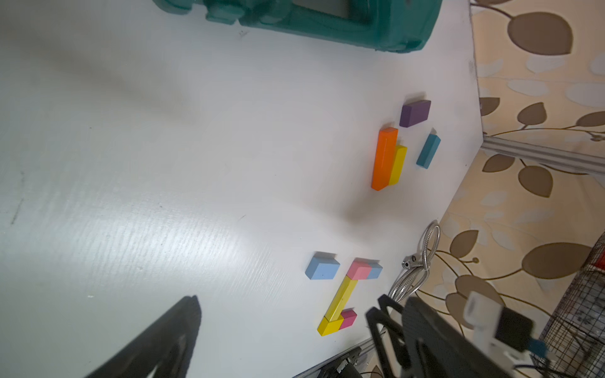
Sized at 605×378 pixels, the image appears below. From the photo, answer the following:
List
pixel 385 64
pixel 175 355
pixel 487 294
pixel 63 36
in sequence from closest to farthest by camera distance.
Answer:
pixel 175 355, pixel 63 36, pixel 385 64, pixel 487 294

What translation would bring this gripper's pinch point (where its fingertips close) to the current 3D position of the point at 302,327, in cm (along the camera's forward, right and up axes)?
(27.9, 0.0, -18.1)

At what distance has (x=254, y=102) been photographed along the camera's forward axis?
0.18 meters

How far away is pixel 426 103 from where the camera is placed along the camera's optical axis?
33.6 cm

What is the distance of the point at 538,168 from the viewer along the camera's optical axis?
642 millimetres

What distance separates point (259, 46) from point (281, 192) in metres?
0.13

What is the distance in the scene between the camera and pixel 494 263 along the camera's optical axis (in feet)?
2.14

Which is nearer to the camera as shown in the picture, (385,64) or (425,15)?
(425,15)

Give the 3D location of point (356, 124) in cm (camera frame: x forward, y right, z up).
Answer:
(26.9, 7.0, 7.6)

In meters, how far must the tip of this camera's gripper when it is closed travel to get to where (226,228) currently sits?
0.13

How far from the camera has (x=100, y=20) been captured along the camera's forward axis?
0.369ft

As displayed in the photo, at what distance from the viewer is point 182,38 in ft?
0.45

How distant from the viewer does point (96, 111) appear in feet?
0.41

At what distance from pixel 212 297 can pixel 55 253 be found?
0.433ft

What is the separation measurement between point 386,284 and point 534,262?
0.43 metres

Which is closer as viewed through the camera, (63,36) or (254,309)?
(63,36)

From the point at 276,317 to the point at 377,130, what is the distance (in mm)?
297

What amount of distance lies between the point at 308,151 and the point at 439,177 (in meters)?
0.46

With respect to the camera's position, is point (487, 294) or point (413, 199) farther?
point (487, 294)

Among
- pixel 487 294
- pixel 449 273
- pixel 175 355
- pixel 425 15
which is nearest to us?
pixel 175 355

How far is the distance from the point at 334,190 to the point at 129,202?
21.8 centimetres

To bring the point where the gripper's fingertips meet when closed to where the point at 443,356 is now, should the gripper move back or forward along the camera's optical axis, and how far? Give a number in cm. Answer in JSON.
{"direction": "back", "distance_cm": 2.6}

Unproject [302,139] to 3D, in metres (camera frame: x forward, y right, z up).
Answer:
(0.224, 0.000, 0.049)

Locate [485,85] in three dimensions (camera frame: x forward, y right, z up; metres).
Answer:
(0.513, 0.446, 0.235)

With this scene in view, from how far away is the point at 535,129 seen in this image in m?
0.57

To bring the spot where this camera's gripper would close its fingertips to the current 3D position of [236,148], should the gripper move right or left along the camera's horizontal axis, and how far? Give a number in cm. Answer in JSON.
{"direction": "left", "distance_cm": 5.7}

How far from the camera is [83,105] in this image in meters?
0.12
